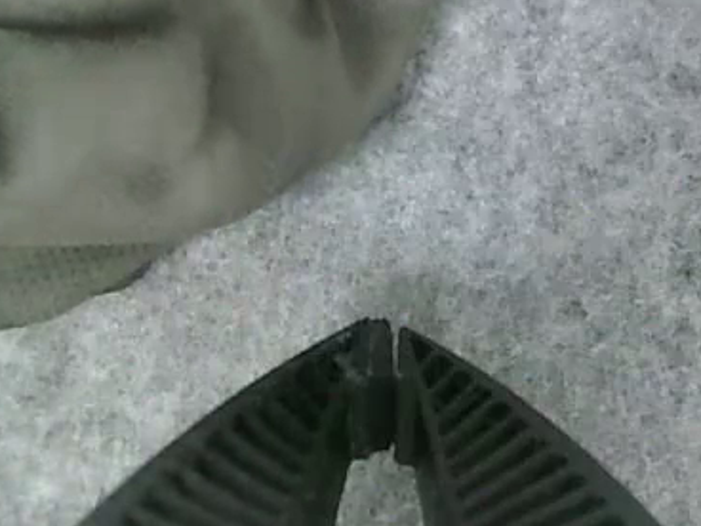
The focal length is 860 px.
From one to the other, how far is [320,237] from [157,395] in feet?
0.113

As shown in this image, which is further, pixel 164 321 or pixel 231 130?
pixel 164 321

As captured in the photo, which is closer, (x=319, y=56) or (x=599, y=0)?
(x=319, y=56)

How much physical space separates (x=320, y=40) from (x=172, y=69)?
2.0 cm

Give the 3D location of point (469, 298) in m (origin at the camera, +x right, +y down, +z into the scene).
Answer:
(0.019, 0.006, 0.138)

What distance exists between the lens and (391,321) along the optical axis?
13.8 centimetres

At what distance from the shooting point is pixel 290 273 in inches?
5.42

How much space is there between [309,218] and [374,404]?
0.034 m

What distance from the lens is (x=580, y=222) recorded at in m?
0.138

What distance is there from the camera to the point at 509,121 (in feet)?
0.453

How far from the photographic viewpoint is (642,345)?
13.8 cm

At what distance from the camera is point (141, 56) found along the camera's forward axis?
0.374 ft

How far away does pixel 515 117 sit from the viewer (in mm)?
138

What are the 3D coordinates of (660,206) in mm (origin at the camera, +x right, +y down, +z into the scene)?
(51, -9, 138)

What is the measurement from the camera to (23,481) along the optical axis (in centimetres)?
13.7

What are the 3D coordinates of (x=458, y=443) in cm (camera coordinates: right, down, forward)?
(1.3, 2.2, 10.5)

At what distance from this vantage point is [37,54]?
0.386 feet

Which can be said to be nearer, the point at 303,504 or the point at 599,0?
the point at 303,504

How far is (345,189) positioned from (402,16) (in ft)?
0.095

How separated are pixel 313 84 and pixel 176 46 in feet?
0.060
